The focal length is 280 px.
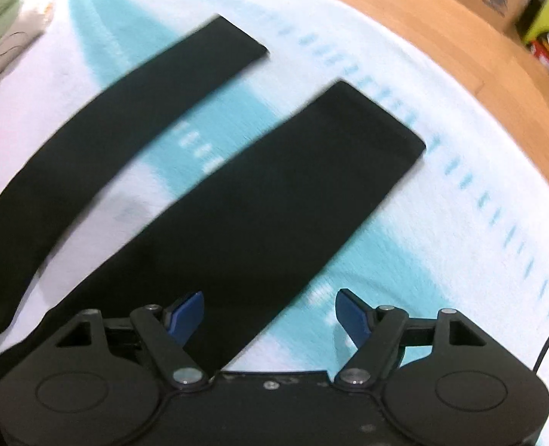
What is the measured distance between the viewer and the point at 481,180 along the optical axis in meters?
0.197

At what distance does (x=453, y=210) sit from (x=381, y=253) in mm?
73

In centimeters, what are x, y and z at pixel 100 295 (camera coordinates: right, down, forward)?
(-12.4, 5.2, 17.1)

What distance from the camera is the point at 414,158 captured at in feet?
0.679

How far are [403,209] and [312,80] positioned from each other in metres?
0.144

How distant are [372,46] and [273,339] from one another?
299mm

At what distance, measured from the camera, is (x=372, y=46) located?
9.96 inches

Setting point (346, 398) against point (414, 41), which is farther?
point (414, 41)

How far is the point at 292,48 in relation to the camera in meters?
0.256

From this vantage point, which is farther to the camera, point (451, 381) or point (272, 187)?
point (272, 187)

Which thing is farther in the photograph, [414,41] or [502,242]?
[414,41]

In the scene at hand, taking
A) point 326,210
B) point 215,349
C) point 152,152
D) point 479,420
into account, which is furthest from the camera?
point 152,152

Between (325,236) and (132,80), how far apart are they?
0.268m

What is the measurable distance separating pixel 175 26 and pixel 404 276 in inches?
15.22

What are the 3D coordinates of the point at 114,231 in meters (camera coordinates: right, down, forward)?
(-0.131, 0.007, 0.207)

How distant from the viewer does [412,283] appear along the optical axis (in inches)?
6.99

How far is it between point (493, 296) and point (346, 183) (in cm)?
15.0

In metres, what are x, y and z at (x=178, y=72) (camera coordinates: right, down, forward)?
(-0.101, -0.159, 0.257)

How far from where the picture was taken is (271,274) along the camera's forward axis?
187 mm

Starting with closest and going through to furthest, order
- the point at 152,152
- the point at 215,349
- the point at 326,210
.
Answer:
the point at 215,349 → the point at 326,210 → the point at 152,152

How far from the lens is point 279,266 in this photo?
18.8 cm

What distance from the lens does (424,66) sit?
242 millimetres

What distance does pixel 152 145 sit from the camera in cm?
23.1
